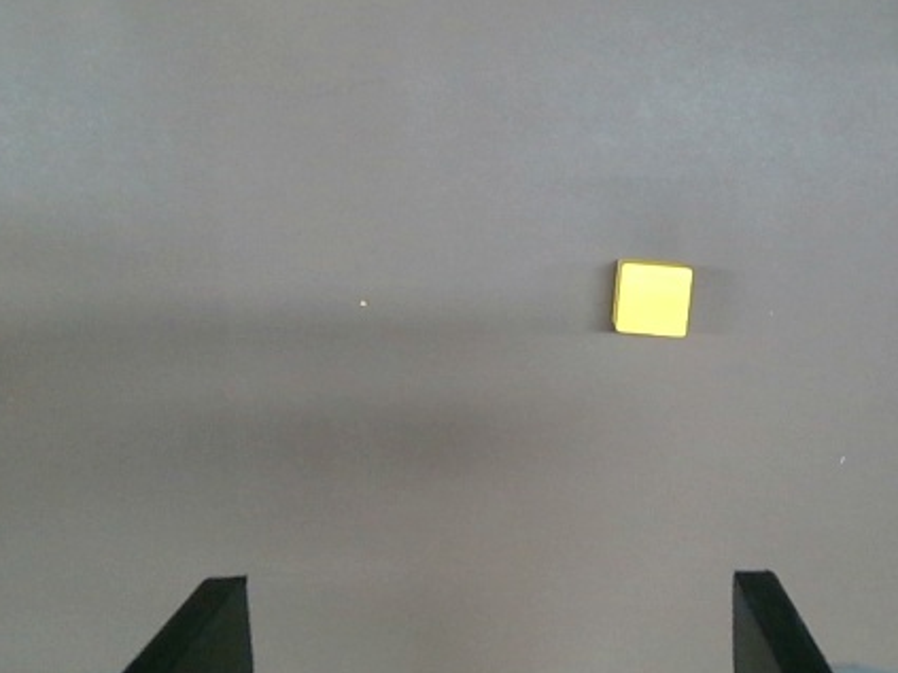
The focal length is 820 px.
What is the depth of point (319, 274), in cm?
63.3
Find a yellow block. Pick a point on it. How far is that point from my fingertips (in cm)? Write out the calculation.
Where the fingertips would meet: pixel (492, 589), depth ≈ 16.4 cm
Yellow block: pixel (652, 302), depth ≈ 57.9 cm
Ahead = object depth - fingertip depth = 57.9 - 16.4 = 41.5 cm
Right of the fingertips ≈ 8.6 cm
Down from the fingertips ≈ -5.1 cm
Straight-line distance = √(ahead² + right² + down²) = √(41.5² + 8.6² + (-5.1)²) = 42.7 cm
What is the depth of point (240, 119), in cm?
62.1
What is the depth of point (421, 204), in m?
0.625
